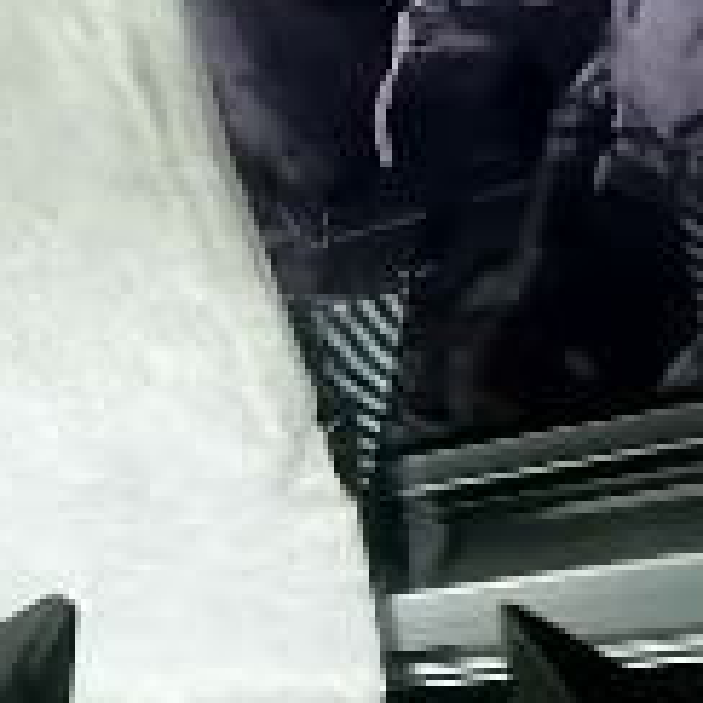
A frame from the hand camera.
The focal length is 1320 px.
estimated depth of point (221,262):
240mm
point (700,43) distance from point (388,440):
117mm
depth reading for point (700,43):
224mm
